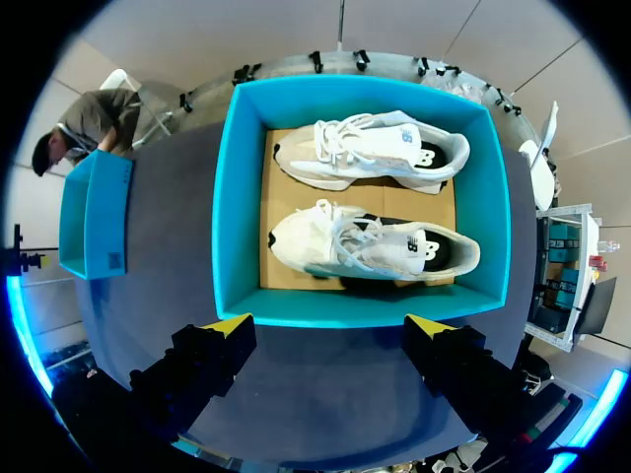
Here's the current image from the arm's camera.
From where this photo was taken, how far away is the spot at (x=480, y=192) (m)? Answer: 0.260 m
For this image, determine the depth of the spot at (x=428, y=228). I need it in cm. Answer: 25.5 cm
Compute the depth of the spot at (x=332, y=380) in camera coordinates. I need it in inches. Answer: 13.5 in
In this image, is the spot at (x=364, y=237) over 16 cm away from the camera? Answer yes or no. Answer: Yes
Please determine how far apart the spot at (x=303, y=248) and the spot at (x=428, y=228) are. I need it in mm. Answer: 168 mm
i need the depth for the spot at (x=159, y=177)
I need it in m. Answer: 0.339 m
